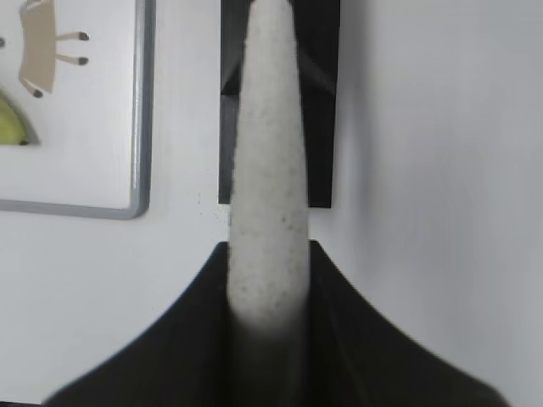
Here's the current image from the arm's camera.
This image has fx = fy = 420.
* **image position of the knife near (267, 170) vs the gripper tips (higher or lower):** Higher.
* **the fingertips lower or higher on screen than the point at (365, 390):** Higher.
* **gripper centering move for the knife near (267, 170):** 0.1 centimeters to the left, then 4.0 centimeters up.
